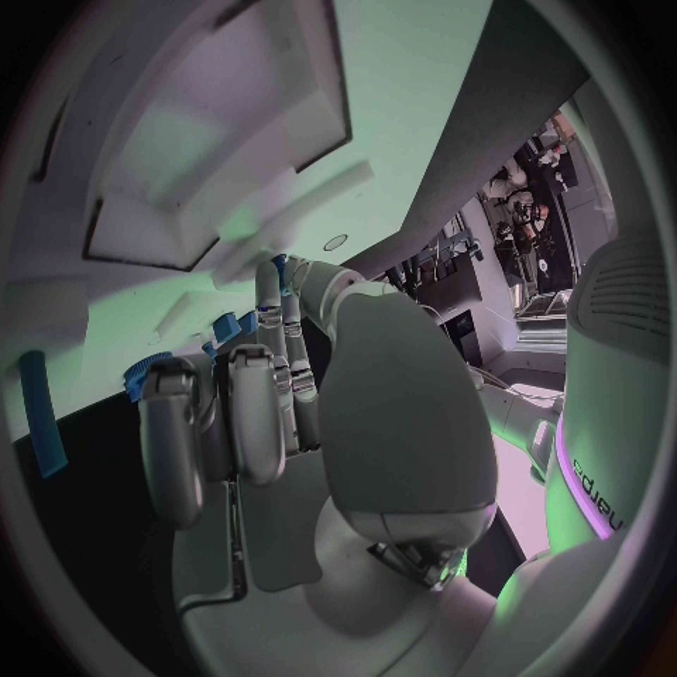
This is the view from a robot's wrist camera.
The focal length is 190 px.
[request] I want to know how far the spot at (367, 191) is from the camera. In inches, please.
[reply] Roughly 3.9in from the viewpoint.
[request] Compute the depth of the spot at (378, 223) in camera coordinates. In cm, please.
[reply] Depth: 16.9cm.
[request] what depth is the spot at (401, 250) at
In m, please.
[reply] It's 0.390m away.
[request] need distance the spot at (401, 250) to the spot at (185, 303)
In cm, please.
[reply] Approximately 40.5cm.
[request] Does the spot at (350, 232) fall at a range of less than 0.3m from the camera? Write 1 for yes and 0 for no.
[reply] 1
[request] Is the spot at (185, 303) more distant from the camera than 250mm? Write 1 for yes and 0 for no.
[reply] 0
